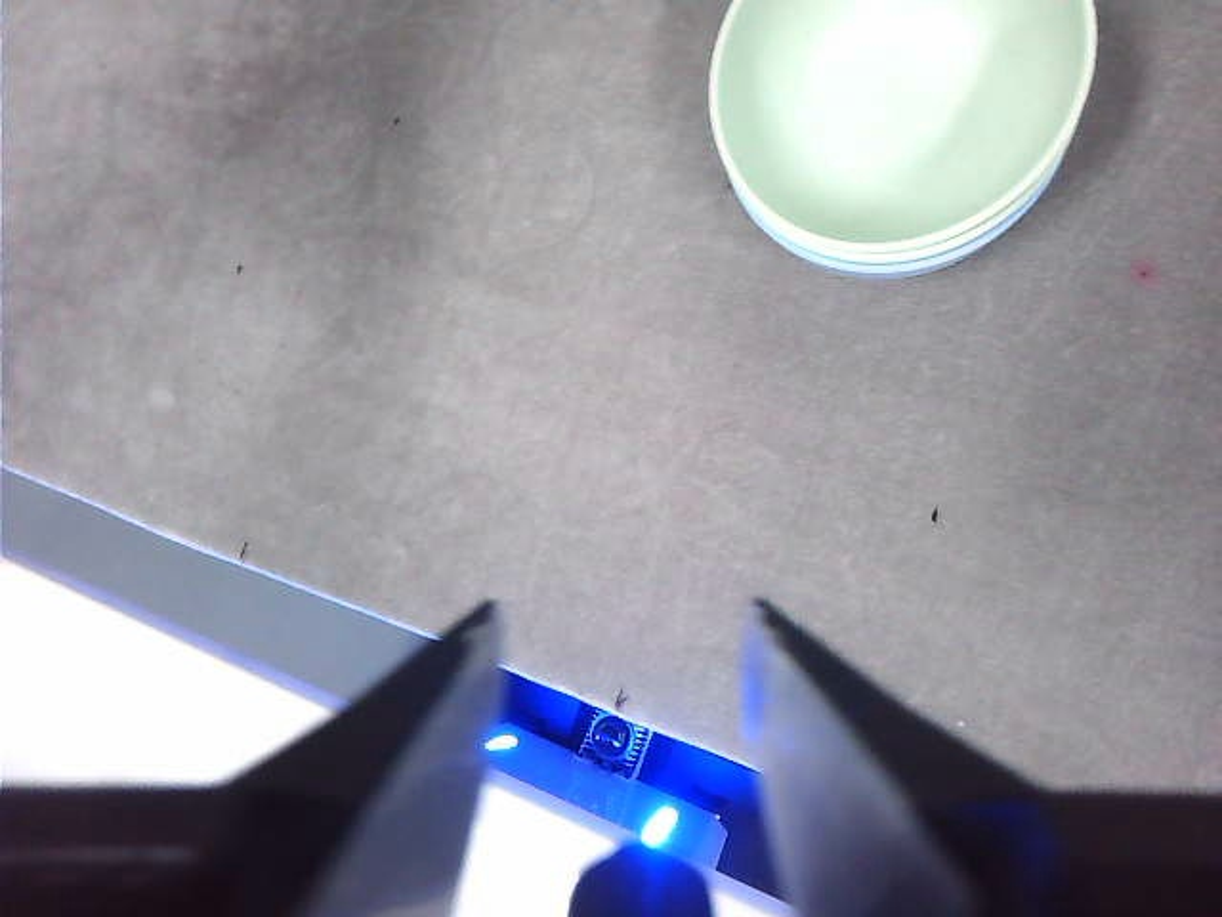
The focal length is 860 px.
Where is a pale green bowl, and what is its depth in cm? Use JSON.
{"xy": [881, 125], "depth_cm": 40.1}
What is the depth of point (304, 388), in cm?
46.6
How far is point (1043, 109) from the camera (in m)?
0.33
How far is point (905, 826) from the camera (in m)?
0.08
